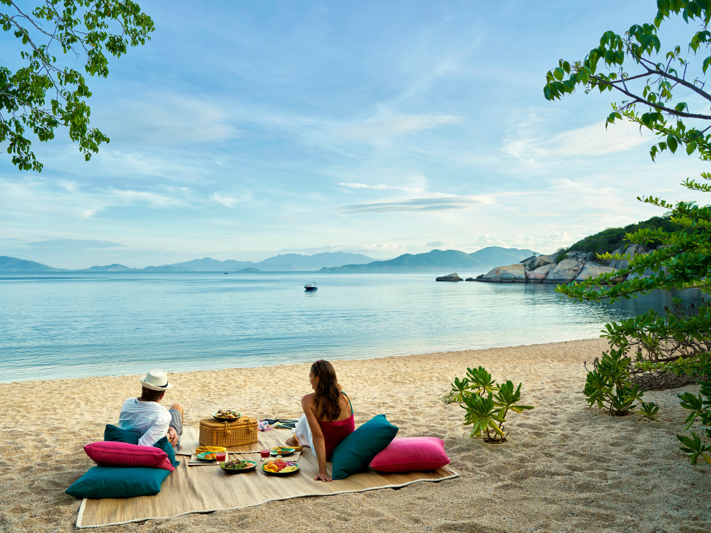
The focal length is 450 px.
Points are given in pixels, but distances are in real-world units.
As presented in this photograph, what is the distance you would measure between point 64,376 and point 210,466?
1097cm

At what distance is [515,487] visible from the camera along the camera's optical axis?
14.0 feet

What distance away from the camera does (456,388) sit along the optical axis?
600 cm

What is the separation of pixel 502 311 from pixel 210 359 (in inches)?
936

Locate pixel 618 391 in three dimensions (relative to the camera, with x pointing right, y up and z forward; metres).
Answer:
(3.59, -1.71, 6.27)

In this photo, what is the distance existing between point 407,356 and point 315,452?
37.4ft

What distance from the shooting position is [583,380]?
30.9ft

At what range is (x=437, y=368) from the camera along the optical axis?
41.9 ft

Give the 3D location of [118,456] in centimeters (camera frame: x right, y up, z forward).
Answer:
(-226, -182, 418)

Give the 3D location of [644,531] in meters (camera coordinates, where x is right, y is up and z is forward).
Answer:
(2.11, -1.94, 3.36)

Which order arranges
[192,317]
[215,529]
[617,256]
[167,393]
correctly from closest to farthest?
1. [215,529]
2. [617,256]
3. [167,393]
4. [192,317]

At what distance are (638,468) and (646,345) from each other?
2495 mm

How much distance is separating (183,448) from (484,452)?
11.9 ft

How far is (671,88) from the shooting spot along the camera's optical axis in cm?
261

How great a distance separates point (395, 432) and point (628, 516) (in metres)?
2.06

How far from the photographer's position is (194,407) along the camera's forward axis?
27.8ft

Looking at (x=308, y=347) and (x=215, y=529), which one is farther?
(x=308, y=347)

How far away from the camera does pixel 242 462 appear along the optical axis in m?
4.68

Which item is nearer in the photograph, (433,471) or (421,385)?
(433,471)

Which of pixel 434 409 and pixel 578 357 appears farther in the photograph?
pixel 578 357

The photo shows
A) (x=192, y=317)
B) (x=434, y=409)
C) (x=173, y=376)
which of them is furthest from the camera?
(x=192, y=317)

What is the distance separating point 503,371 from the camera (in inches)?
462

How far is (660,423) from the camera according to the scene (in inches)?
229
